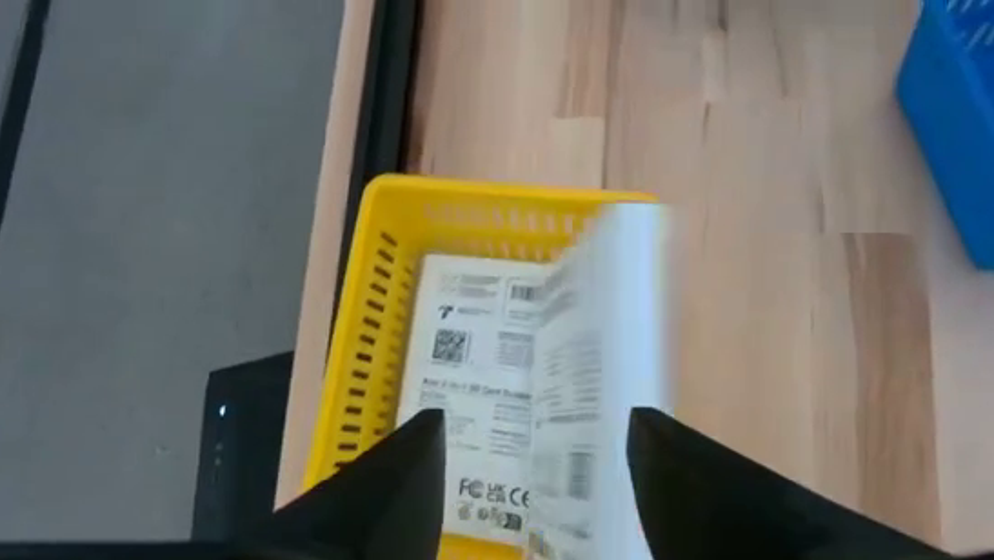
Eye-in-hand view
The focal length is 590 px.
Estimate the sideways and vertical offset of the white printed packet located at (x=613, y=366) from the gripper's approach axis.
right by 3 centimeters; down by 2 centimeters

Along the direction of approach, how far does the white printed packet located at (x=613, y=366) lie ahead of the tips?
9 centimeters

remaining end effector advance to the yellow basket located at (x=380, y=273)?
13 centimeters

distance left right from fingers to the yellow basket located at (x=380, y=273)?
left by 5 centimeters

